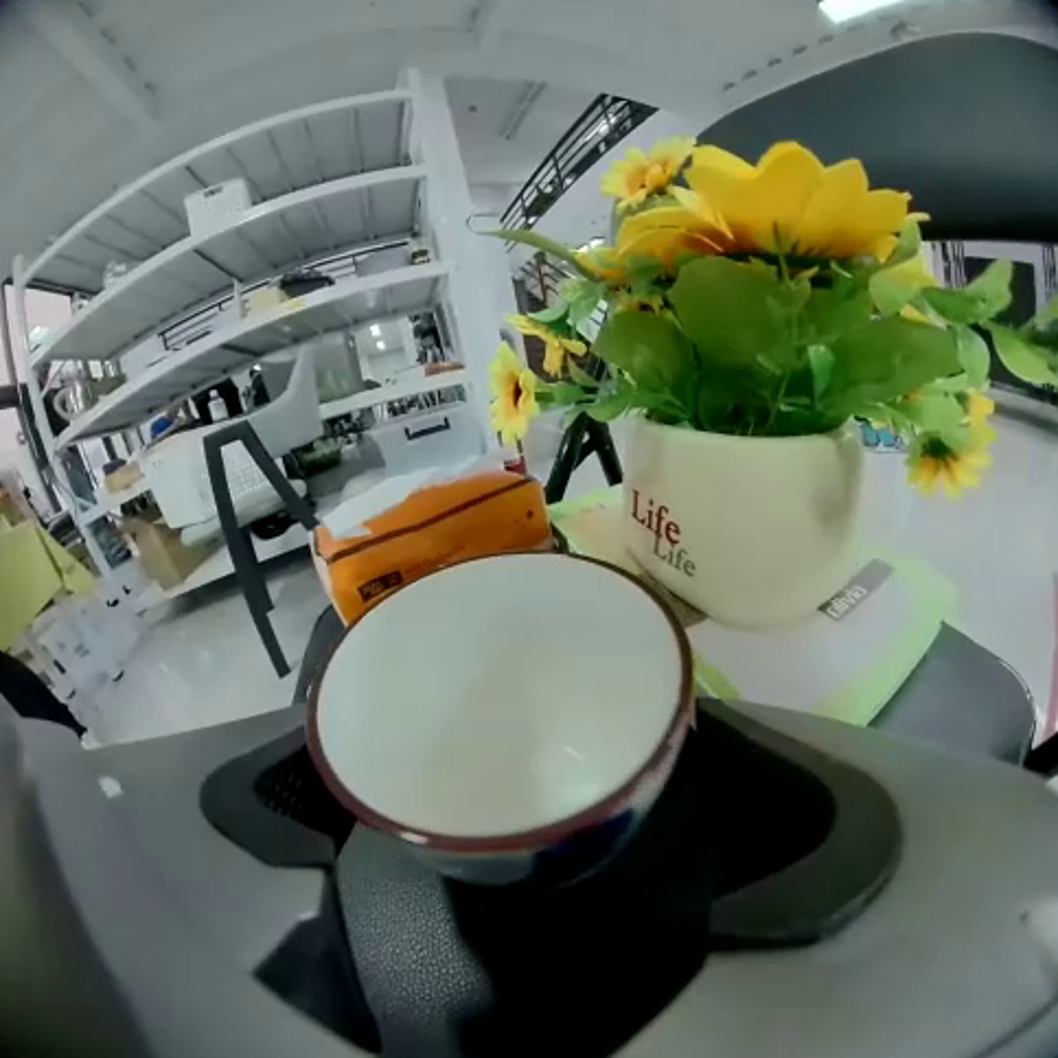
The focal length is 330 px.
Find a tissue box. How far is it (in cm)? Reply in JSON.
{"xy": [487, 513], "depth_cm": 21.5}
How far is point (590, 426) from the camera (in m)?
0.341
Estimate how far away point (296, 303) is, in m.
0.872
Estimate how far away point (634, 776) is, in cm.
6.2
